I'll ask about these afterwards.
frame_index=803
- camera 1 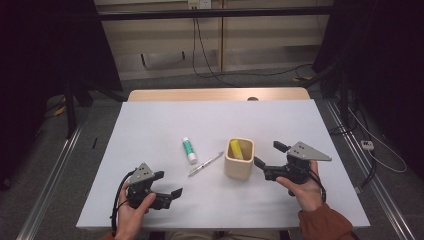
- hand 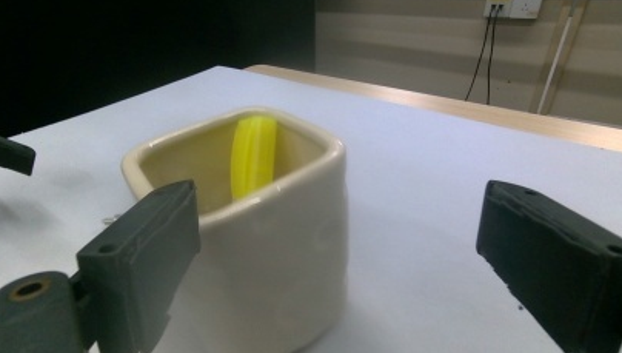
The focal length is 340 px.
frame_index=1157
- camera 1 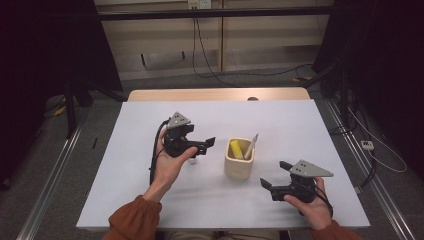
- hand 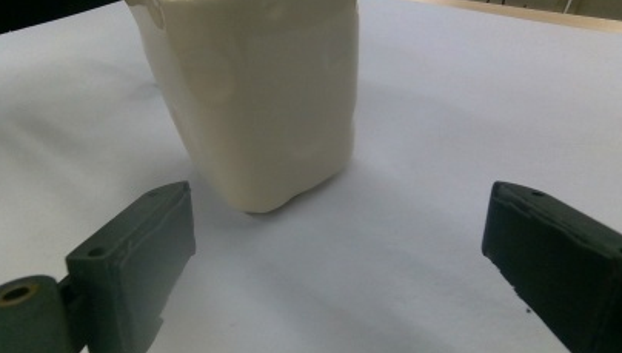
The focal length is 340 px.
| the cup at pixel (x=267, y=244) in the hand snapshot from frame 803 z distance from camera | 122 mm |
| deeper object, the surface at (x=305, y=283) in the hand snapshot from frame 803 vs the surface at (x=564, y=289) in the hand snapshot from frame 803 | the surface at (x=305, y=283) in the hand snapshot from frame 803 |
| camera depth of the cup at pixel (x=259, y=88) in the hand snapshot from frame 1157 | 124 mm |
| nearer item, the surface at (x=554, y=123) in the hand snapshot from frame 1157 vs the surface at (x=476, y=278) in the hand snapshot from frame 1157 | the surface at (x=476, y=278) in the hand snapshot from frame 1157 |
